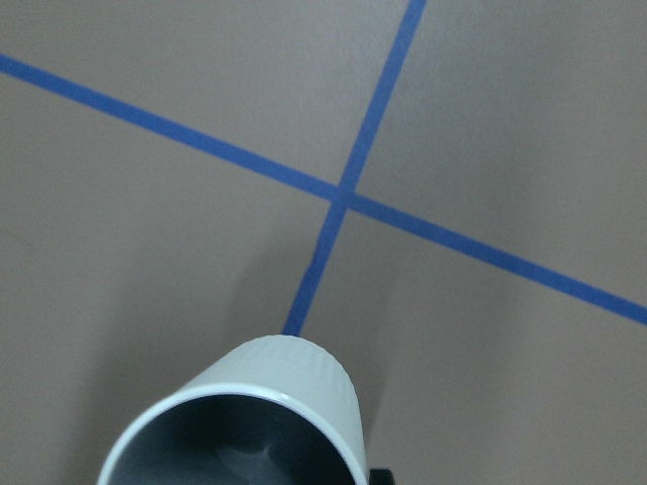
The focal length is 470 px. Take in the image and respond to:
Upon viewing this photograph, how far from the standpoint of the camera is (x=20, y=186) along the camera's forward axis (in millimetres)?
273

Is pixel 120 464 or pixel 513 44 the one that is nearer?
pixel 120 464

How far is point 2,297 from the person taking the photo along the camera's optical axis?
266 mm

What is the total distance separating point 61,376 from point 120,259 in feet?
0.239

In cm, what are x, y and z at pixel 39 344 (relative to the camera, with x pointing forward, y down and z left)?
(26.4, 5.8, 16.1)

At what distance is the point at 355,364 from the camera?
271 mm

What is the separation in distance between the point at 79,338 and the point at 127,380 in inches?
1.44

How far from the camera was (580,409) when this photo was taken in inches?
10.75

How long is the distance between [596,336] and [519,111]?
144mm

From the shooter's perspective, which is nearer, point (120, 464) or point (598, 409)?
point (120, 464)

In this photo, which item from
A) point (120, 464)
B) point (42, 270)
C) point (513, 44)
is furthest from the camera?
point (513, 44)

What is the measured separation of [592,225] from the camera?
285mm

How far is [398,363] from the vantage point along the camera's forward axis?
0.271 m

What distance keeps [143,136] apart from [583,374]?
29.7cm

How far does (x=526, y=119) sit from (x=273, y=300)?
0.626 ft

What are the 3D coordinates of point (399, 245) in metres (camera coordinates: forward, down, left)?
(0.279, 0.002, -0.045)

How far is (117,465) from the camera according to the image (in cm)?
12.5

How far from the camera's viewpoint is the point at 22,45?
28.2cm

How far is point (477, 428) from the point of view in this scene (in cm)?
26.9

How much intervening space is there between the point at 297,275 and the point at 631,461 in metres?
0.223

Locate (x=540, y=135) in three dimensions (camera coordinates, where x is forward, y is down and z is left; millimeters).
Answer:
(289, -65, -133)

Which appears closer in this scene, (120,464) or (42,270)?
(120,464)

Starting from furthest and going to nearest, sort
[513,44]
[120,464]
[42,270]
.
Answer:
1. [513,44]
2. [42,270]
3. [120,464]
